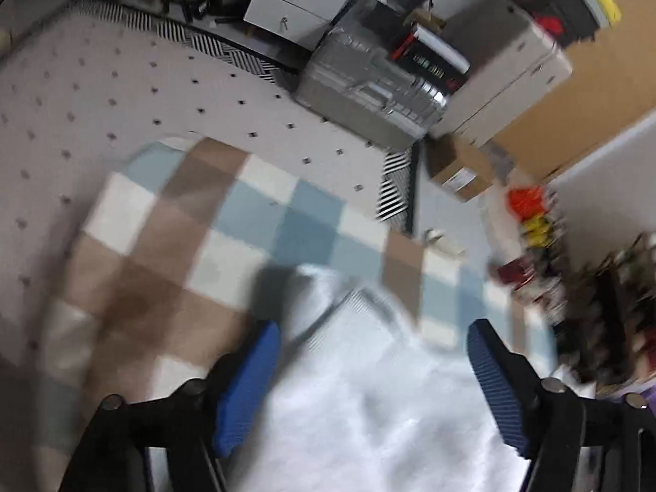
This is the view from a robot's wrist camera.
Question: Actual length of the cardboard box @ (x=461, y=168), please.
Options: 31.1 cm | 57.0 cm | 104.3 cm
Answer: 31.1 cm

Question: Depth of the cardboard box @ (x=461, y=168) from the viewer?
Options: 69.4 cm | 115.0 cm
Answer: 115.0 cm

